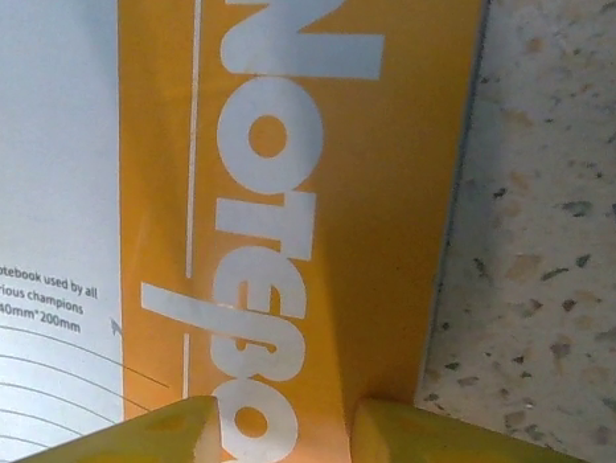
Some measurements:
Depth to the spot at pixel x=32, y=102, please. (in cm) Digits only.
10.2
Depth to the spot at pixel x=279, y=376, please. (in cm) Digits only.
9.4
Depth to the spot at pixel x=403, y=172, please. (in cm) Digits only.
7.9
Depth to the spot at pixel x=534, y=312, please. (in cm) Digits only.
7.9
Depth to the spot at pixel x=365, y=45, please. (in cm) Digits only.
7.6
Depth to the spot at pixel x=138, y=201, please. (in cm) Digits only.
9.8
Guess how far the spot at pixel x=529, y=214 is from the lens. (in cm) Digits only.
7.5
